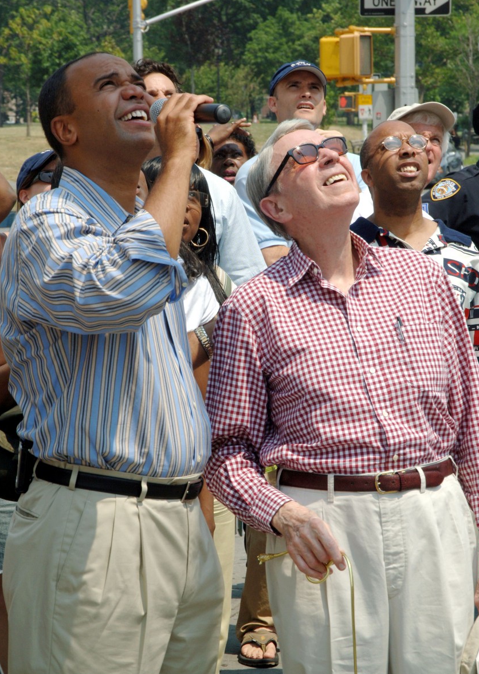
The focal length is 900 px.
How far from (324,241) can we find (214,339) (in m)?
0.45

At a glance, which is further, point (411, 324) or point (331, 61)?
point (331, 61)

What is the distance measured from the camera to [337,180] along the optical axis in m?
2.75

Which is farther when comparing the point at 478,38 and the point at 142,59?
the point at 478,38

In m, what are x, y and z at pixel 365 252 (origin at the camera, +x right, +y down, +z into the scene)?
(0.38, -0.26, 2.72)

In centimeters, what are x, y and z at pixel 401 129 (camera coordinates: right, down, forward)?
(68, -87, 376)

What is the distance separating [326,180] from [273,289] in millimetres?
385

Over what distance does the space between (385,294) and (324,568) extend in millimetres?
809

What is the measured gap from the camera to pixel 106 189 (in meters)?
2.46

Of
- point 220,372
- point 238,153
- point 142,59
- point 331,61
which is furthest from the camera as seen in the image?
point 331,61

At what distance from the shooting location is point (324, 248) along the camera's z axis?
2.74 metres

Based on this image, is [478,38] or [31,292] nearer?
[31,292]

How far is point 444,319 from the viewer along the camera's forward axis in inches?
107

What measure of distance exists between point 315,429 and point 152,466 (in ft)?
1.54

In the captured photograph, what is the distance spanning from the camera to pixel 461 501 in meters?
2.61

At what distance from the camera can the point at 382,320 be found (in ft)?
8.46

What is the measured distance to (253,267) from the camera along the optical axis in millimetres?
4125

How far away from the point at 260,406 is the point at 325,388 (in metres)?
0.23

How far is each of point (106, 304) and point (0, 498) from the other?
1618mm

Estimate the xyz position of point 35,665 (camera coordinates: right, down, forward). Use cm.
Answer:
(-52, 84, 231)

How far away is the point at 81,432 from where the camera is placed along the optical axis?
2246 mm

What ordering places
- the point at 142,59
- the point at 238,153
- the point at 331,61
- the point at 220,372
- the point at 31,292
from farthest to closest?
the point at 331,61, the point at 238,153, the point at 142,59, the point at 220,372, the point at 31,292

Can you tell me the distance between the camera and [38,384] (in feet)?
7.65
